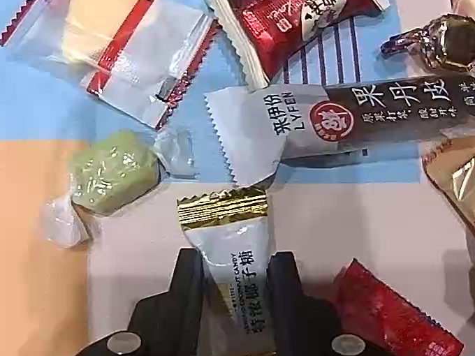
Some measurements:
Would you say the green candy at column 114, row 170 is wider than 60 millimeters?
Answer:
No
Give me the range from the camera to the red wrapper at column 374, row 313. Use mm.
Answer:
115 millimeters
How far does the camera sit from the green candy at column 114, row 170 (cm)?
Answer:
12.1 centimeters
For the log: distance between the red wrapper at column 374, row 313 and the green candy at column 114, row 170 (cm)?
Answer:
8.6 centimeters
